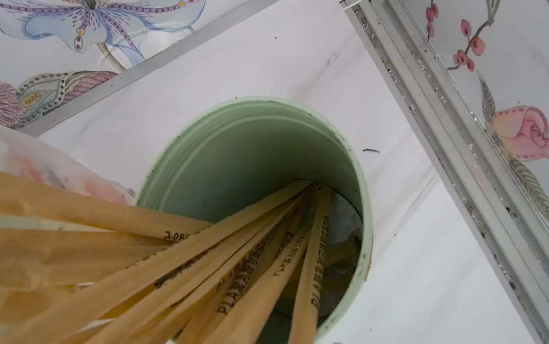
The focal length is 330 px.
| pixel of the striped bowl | Not in view |
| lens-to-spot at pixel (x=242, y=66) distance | 13.7 inches |
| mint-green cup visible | Yep |
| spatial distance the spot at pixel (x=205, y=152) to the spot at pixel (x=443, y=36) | 10.7 inches |
